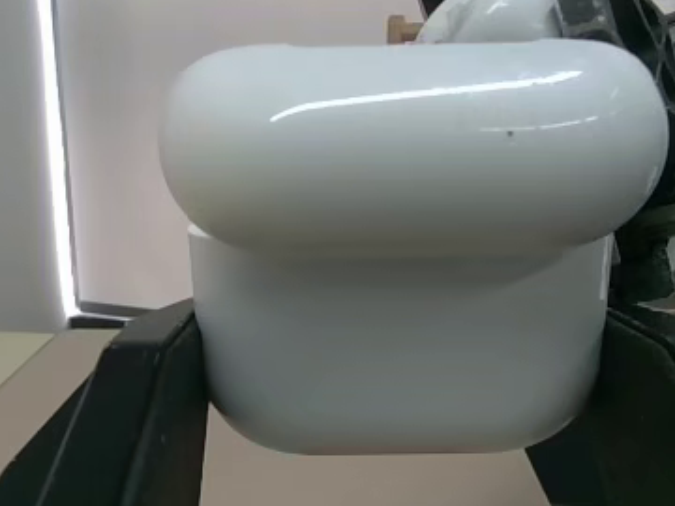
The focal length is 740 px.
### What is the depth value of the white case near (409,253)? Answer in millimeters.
Roughly 81 mm from the viewpoint.

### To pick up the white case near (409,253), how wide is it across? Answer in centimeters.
Looks like 4.9 cm.

